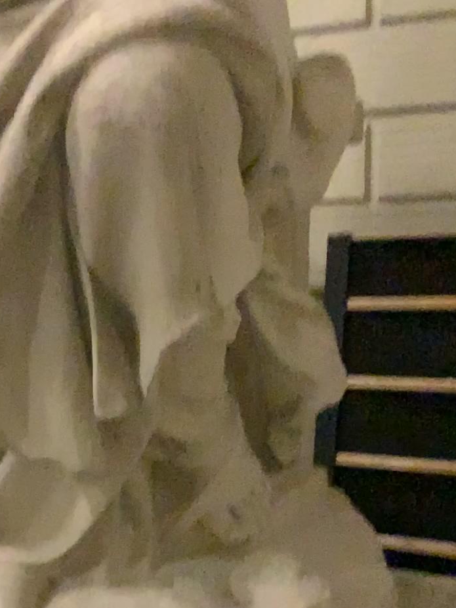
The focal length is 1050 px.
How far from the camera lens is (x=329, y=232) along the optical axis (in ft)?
11.7

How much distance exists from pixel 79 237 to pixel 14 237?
4.4 inches

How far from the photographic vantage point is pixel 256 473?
7.79ft

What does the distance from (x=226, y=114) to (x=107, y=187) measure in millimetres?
308

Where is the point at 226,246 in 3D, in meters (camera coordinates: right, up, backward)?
(0.00, 0.10, -1.89)

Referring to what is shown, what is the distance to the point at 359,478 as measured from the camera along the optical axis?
331 cm

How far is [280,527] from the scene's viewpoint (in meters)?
2.25

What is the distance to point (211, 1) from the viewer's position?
6.56ft

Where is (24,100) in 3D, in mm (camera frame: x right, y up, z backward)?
(-349, 348, -1826)

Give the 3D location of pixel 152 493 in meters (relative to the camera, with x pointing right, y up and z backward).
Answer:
(-0.17, -0.43, -2.37)

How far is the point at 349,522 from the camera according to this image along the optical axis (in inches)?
106

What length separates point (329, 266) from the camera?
11.4ft

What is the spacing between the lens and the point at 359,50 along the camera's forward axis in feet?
12.5

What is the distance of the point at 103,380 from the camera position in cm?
183
